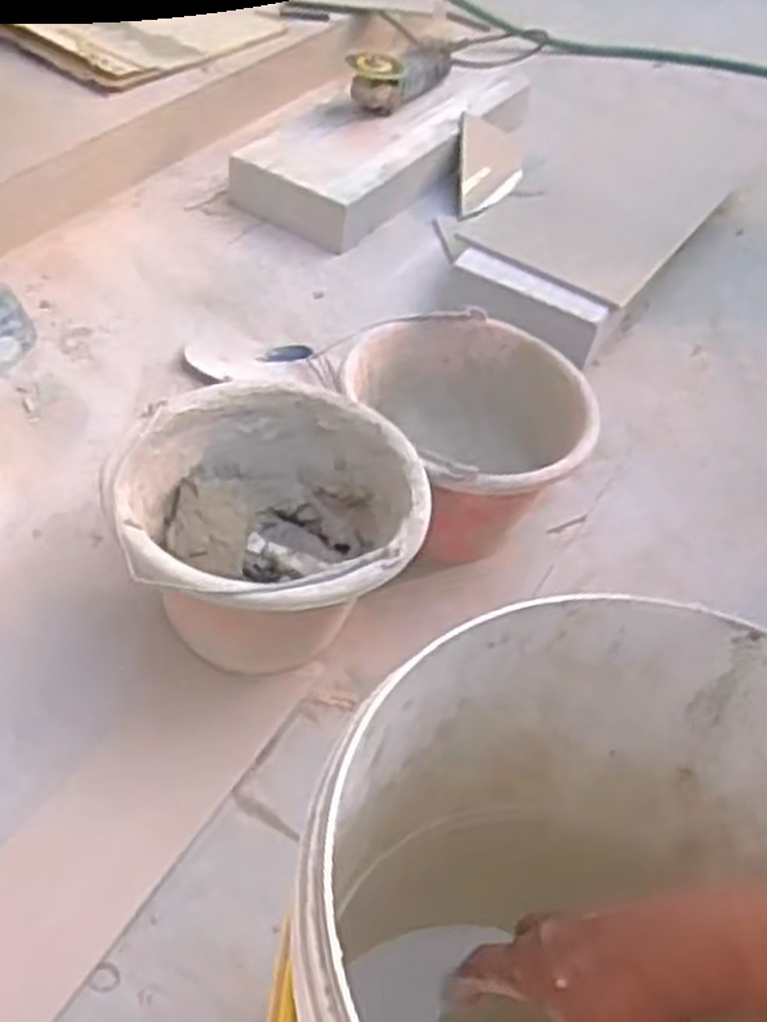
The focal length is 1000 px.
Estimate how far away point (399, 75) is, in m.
1.41
